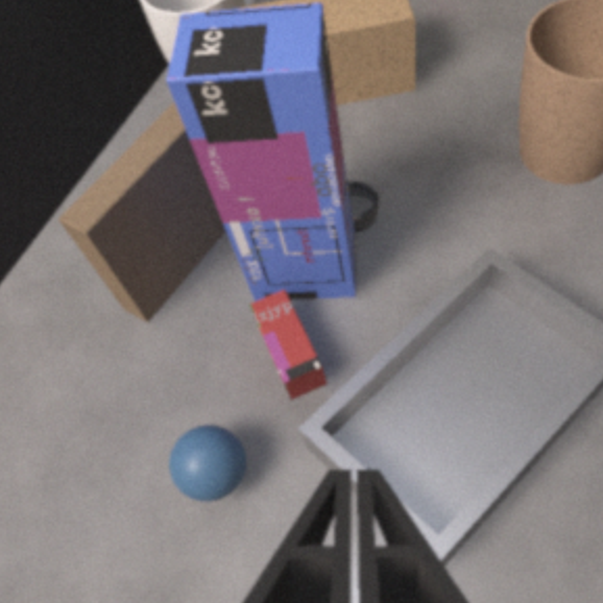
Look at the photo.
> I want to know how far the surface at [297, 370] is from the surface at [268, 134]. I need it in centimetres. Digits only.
13
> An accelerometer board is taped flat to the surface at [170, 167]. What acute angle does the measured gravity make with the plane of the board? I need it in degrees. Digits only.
0
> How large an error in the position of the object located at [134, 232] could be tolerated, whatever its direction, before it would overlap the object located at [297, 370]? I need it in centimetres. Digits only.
6
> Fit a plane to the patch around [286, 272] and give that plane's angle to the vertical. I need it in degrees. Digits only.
0
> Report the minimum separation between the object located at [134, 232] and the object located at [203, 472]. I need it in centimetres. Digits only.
9
